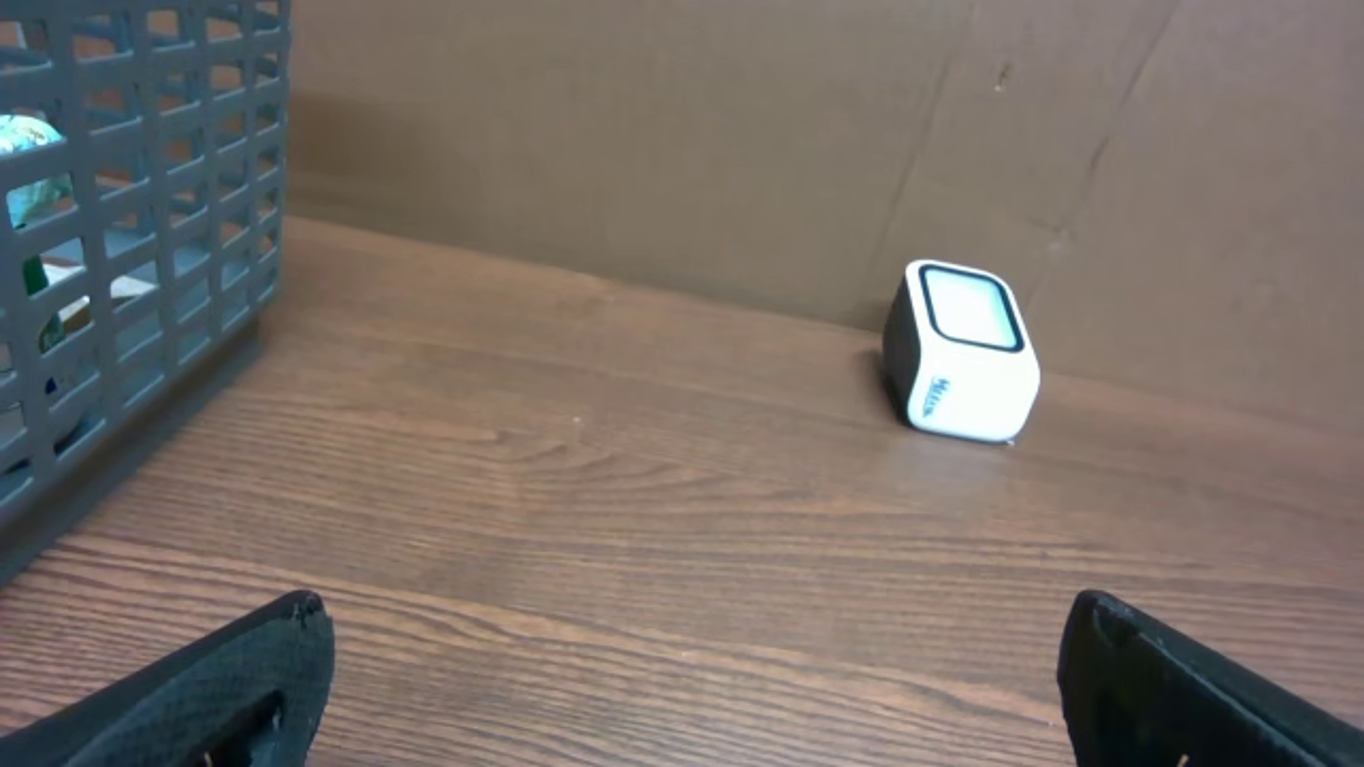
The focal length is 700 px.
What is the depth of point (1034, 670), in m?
0.089
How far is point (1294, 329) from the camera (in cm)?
62.5
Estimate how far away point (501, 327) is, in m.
0.504
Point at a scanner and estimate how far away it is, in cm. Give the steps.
Location: (966, 352)
Opposite edges: (882, 336), (1039, 367)
Span in the image = sqrt((1039 - 882)^2 + (367 - 336)^2) = 160 px
Physical span ≈ 11.7 cm
Depth = focal length * physical span / span in the image = 700 * 11.7 / 160 = 51.2 cm
